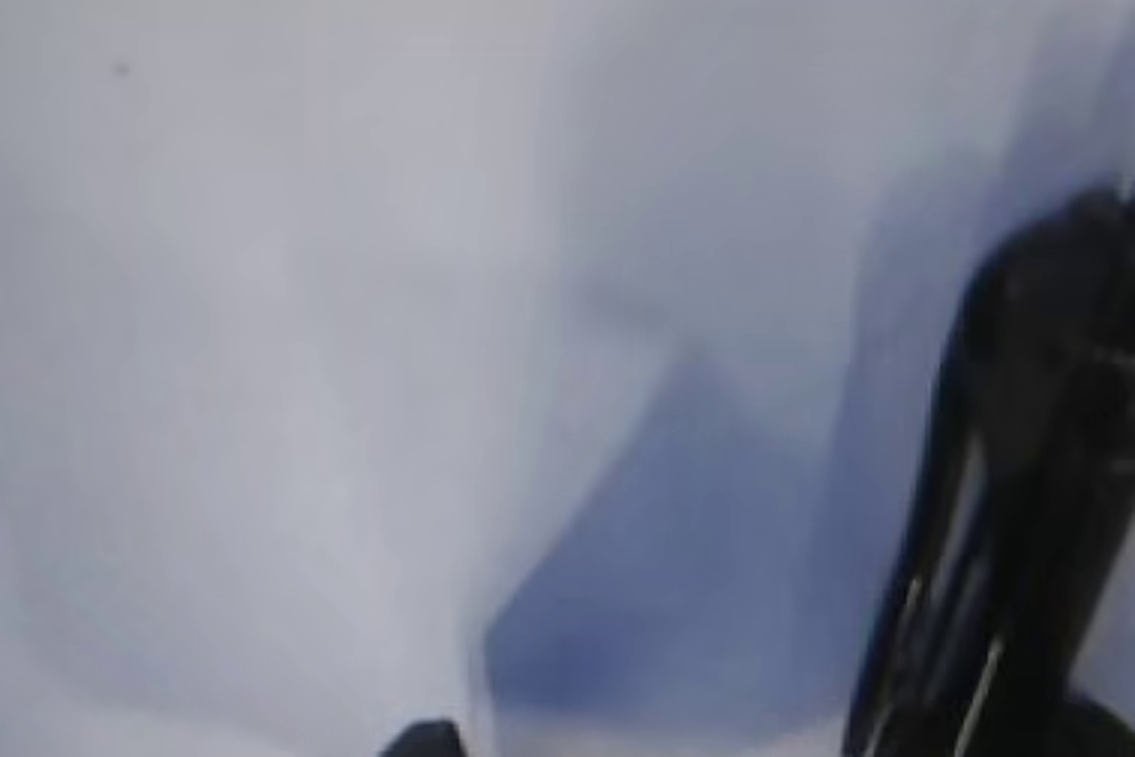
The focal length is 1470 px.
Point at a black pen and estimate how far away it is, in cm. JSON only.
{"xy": [1085, 319], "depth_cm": 9.5}
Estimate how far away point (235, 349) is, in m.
0.11
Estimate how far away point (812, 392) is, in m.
0.11
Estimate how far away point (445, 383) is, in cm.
11.1
